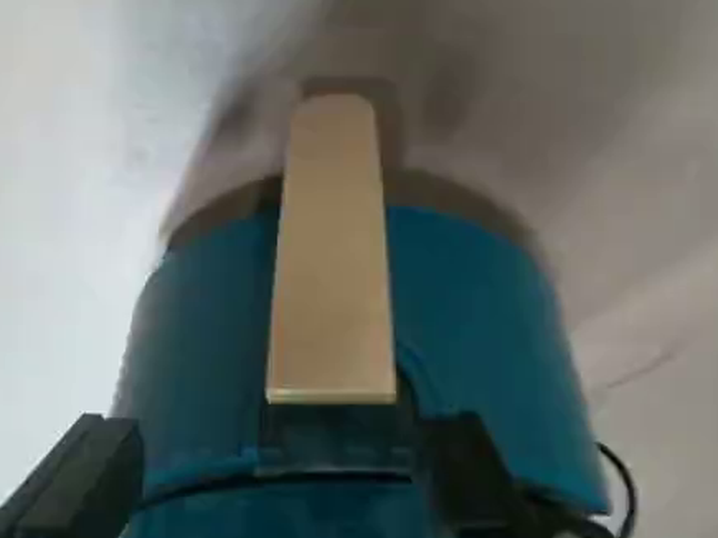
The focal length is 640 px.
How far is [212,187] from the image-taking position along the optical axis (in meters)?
0.290

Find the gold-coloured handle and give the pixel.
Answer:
(335, 253)

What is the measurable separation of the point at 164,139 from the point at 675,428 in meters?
0.417

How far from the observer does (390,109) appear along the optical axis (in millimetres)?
260

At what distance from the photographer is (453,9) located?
22.7 centimetres

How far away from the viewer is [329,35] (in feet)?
0.765

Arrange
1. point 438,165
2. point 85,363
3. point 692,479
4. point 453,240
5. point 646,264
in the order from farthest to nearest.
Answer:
point 692,479
point 85,363
point 646,264
point 438,165
point 453,240

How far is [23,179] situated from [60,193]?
0.017m

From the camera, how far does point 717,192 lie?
0.301 metres

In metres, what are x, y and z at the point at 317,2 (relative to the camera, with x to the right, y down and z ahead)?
(-0.015, -0.096, 0.223)

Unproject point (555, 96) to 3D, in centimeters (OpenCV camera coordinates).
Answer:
(7.9, -7.0, 25.8)

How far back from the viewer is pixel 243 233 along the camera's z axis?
0.263 metres

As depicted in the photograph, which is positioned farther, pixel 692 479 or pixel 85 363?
pixel 692 479

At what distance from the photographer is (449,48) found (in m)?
0.239

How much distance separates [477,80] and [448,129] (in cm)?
2.6

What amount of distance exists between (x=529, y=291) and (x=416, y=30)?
0.117 metres

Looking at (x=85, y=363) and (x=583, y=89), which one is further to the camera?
(x=85, y=363)

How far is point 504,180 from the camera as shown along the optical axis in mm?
292
